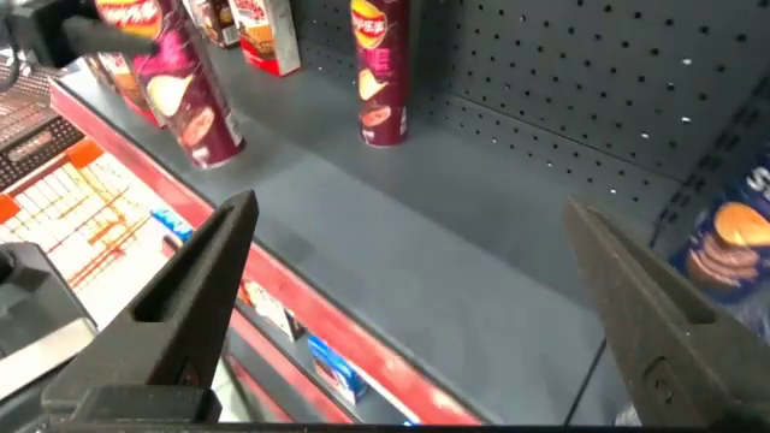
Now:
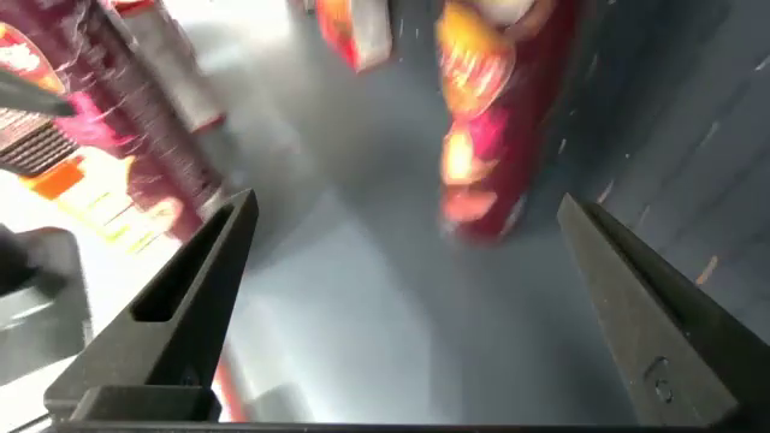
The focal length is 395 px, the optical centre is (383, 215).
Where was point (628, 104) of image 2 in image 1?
[443, 48]
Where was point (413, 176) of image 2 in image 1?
[336, 127]
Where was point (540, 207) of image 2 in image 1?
[417, 129]
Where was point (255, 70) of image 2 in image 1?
hidden
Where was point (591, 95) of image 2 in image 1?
[426, 50]
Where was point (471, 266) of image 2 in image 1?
[385, 163]
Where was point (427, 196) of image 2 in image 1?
[349, 135]
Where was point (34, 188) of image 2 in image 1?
out of view
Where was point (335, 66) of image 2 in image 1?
[262, 77]
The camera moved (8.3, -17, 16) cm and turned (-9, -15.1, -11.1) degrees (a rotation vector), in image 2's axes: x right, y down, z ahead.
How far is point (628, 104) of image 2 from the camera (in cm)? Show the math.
In image 1: (443, 48)
Lens distortion: small
With the camera's turn undone = (443, 48) rotated by (9, 15.1, 11.1) degrees = (612, -23)
Disparity in y = -23 - 104 = -127 px
Pixels from centre = -23 - 215 = -238 px
Depth = (focal length × move down - pixels from centre × move ahead) / disparity = (395 × (-17) - (-238) × 16) / (-127) = (-6715 - (-3808)) / (-127) = -2907 / (-127) = 22.9 cm
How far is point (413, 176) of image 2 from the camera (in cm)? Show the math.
In image 1: (336, 127)
Lens distortion: small
With the camera's turn undone = (336, 127) rotated by (9, 15.1, 11.1) degrees = (466, 60)
Disparity in y = 60 - 176 = -116 px
Pixels from centre = 60 - 215 = -155 px
Depth = (focal length × move down - pixels from centre × move ahead) / disparity = (395 × (-17) - (-155) × 16) / (-116) = (-6715 - (-2480)) / (-116) = -4235 / (-116) = 36.5 cm
